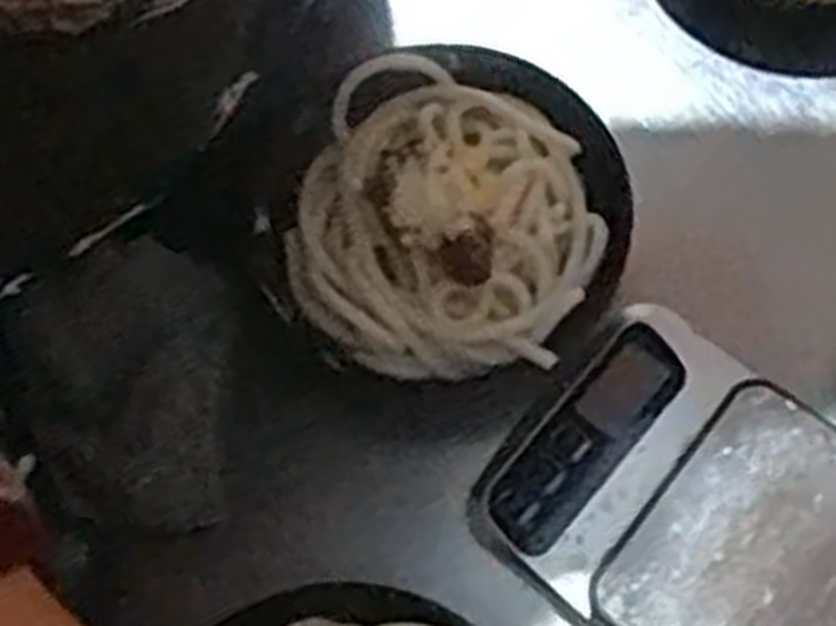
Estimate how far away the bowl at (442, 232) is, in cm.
58.6
